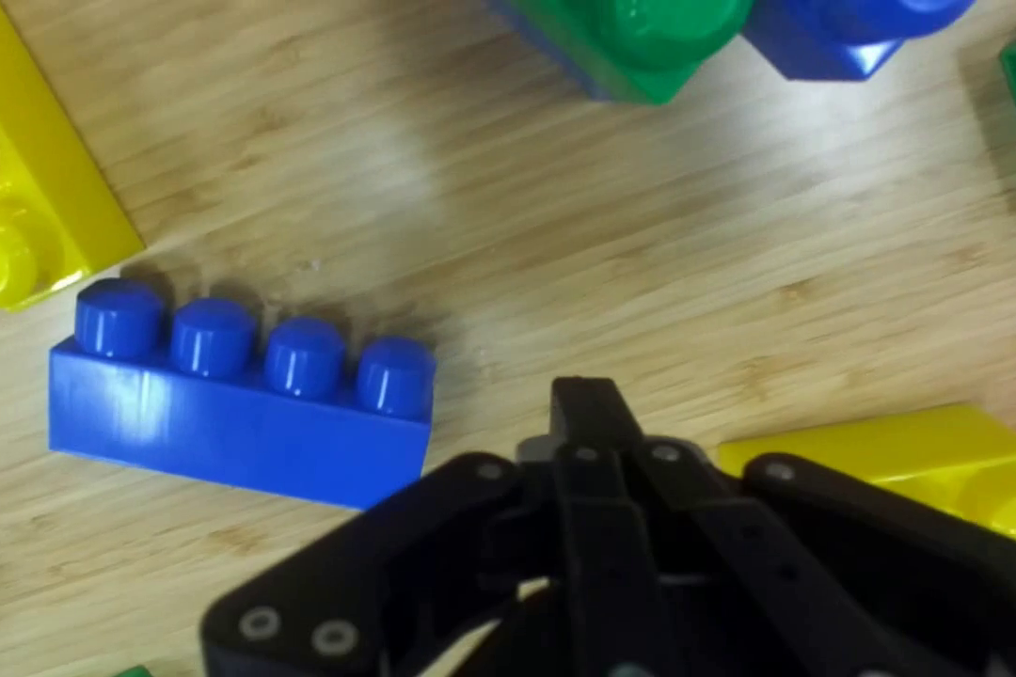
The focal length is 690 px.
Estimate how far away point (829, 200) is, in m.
0.237
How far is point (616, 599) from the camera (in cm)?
8.2
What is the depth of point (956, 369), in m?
0.260
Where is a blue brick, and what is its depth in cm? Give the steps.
Position in the image: (170, 402)
Edges: (50, 357), (429, 432)
Span in pixels = sqrt((429 - 50)**2 + (432 - 357)**2) = 386 px
Real span ~ 12.5 cm
Distance = focal length * real span / span in pixels = 690 * 12.5 / 386 = 22.3 cm
